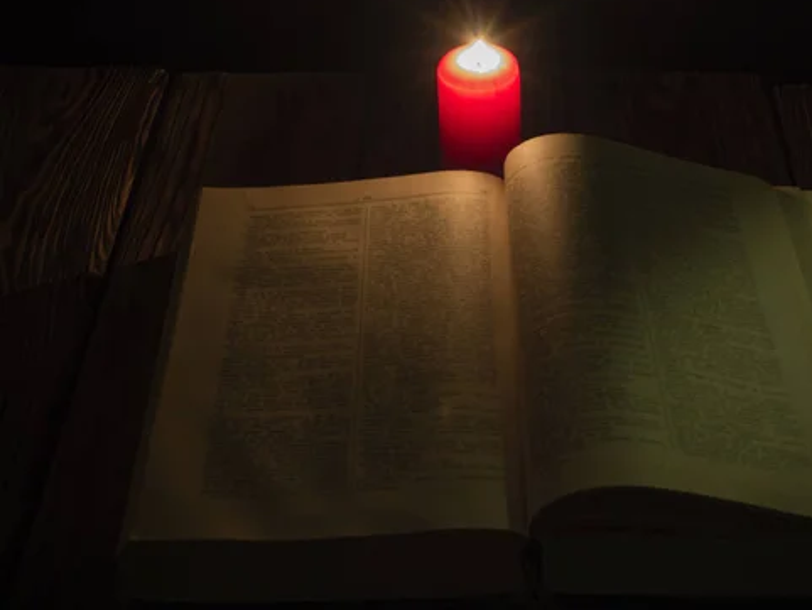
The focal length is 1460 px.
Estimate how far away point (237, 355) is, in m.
0.69
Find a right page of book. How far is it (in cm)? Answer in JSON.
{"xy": [672, 335], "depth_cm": 67.1}
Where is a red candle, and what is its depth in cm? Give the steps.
Position in the image: (478, 107)
Edge pixels: (476, 169), (478, 39)
Apparent size = √((478 - 476)² + (169 - 39)²) = 130 px
True size ≈ 7.1 cm
Distance from the camera = focal length × true size / apparent size = 1460 × 7.1 / 130 = 79.7 cm
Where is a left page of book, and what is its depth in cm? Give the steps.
Position in the image: (336, 365)
Edge pixels: (167, 538), (502, 190)
Apparent size = √((502 - 167)² + (538 - 190)²) = 483 px
True size ≈ 22.3 cm
Distance from the camera = focal length × true size / apparent size = 1460 × 22.3 / 483 = 67.4 cm
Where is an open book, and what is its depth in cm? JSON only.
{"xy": [520, 392], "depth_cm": 66.1}
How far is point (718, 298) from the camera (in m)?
0.70
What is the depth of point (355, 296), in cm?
71.3
